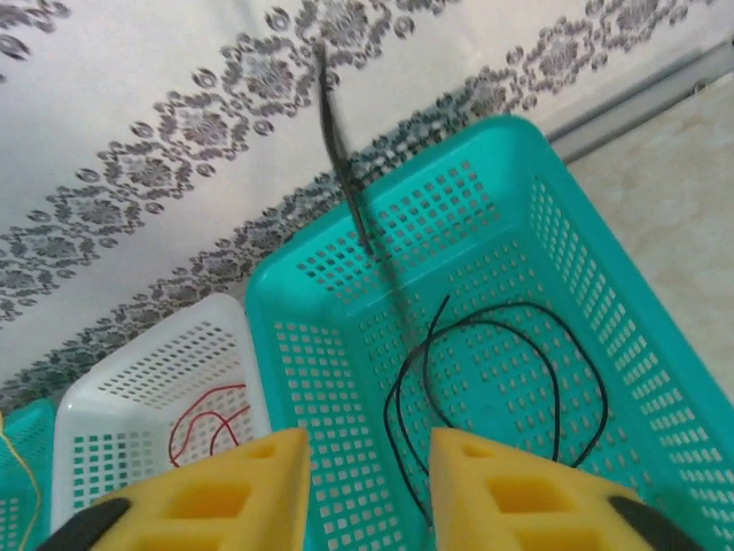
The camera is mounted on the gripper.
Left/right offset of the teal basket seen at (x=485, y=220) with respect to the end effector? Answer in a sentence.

It comes to 102 millimetres right.

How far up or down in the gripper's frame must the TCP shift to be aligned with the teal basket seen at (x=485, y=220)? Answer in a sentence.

Move the gripper 50 millimetres down.

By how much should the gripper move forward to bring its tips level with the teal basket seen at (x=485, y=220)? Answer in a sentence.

I'd say 302 millimetres.

